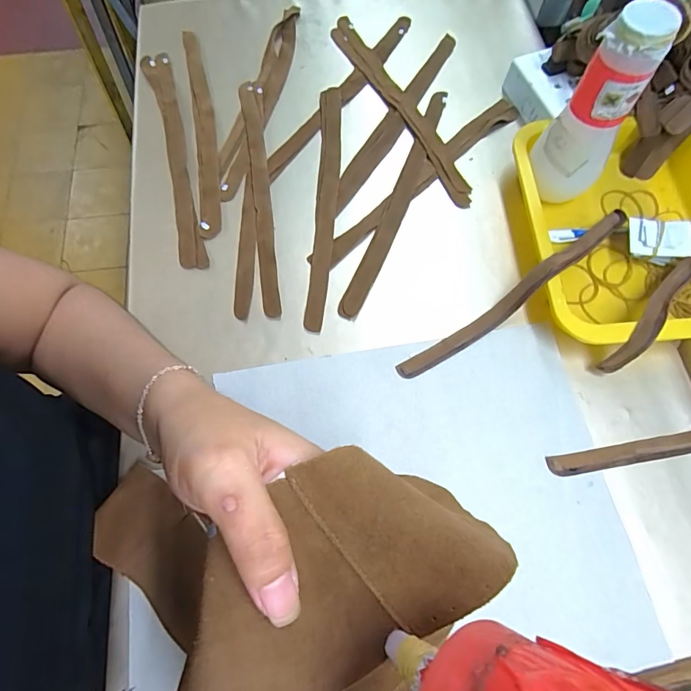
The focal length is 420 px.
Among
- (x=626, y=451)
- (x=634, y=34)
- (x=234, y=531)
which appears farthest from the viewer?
(x=626, y=451)

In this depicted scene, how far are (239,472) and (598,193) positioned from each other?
49.5 cm

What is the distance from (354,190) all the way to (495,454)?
31.2 cm

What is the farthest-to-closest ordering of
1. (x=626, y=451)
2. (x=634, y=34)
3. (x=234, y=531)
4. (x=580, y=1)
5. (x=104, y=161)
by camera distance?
(x=104, y=161), (x=580, y=1), (x=626, y=451), (x=634, y=34), (x=234, y=531)

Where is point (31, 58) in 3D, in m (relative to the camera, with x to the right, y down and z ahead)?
(-1.135, -1.036, 1.501)

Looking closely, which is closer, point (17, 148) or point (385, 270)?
point (385, 270)

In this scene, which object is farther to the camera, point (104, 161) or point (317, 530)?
point (104, 161)

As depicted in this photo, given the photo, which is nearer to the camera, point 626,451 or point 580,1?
point 626,451

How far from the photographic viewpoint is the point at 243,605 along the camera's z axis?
158mm

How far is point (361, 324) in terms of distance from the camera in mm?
412

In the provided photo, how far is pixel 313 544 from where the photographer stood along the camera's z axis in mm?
154

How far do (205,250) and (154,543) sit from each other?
0.279m

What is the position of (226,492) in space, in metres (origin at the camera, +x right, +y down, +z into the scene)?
(-0.042, 0.052, 0.144)

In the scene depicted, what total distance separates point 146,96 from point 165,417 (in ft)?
1.680

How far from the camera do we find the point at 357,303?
0.417 m

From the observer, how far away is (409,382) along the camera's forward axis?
1.277 feet

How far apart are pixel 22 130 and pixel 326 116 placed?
1.537 metres

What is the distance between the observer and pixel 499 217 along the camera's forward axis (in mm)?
464

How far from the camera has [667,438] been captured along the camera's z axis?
37.3 centimetres

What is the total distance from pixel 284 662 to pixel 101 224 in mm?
1454

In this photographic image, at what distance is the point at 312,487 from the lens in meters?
0.156

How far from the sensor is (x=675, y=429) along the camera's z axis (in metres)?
0.376

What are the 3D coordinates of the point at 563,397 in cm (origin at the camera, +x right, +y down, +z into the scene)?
(20.2, 4.8, 38.7)
